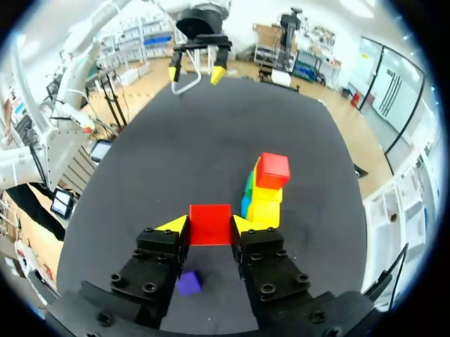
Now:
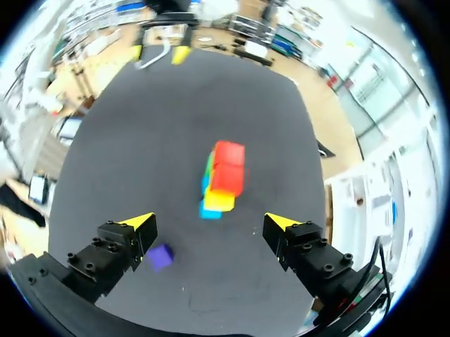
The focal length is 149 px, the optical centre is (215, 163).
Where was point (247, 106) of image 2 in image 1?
[282, 127]
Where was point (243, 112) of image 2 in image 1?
[279, 133]
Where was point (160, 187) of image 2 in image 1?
hidden
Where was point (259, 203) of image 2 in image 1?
[303, 225]
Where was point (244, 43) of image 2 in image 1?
[269, 73]
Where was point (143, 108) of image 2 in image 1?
[178, 129]
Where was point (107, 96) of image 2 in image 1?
[142, 117]
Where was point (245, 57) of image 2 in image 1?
[273, 84]
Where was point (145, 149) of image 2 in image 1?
[180, 168]
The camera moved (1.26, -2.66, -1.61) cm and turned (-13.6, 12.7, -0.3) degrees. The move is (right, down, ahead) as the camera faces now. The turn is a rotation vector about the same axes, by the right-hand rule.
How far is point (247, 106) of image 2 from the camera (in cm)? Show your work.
Same point in image 1: (282, 127)
Lens distortion: too large to triangulate
Estimated depth ≈ 37.2 cm
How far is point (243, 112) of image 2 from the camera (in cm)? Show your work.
Same point in image 1: (279, 133)
Lens distortion: too large to triangulate
Estimated depth ≈ 35.9 cm
